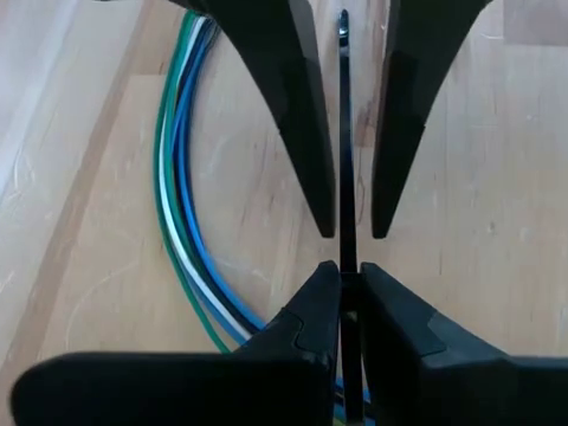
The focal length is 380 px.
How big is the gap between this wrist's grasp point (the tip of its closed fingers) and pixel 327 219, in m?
0.019

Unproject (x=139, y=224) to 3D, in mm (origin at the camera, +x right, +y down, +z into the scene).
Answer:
(-61, 5, 166)

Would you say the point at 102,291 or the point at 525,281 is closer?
the point at 525,281

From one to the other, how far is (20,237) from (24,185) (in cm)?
2.5

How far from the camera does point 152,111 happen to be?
0.605 feet

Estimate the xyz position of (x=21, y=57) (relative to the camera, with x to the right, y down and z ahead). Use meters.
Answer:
(-0.136, -0.081, 0.210)

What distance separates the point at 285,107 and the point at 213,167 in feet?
0.251

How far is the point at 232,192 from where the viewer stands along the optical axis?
16.4cm

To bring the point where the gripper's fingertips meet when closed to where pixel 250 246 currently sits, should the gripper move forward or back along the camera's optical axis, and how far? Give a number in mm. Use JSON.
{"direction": "forward", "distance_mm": 46}

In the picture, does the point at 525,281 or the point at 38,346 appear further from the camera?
the point at 38,346

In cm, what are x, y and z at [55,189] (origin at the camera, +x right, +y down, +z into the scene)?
(-10.2, -1.0, 17.9)

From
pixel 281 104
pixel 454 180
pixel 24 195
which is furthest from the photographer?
pixel 24 195

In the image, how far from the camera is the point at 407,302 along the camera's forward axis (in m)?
0.077

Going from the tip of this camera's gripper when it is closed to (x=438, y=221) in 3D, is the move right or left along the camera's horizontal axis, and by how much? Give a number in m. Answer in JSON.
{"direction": "right", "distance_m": 0.042}

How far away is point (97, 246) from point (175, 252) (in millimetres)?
35

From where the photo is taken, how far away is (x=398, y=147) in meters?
0.099

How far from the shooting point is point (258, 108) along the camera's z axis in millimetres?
175

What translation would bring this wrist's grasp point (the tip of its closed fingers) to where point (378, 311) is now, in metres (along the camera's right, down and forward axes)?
(0.000, -0.001, -0.035)

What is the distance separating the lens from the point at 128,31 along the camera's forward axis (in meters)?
0.204

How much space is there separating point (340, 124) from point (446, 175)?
0.050 metres

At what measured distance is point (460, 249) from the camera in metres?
0.140

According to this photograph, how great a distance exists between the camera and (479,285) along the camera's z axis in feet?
0.443

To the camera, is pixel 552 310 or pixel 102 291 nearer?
pixel 552 310

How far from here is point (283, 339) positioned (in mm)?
62

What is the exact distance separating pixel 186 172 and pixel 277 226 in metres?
0.048

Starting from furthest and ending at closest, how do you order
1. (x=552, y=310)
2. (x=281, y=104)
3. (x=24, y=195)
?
(x=24, y=195), (x=552, y=310), (x=281, y=104)

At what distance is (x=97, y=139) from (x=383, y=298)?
0.160 metres
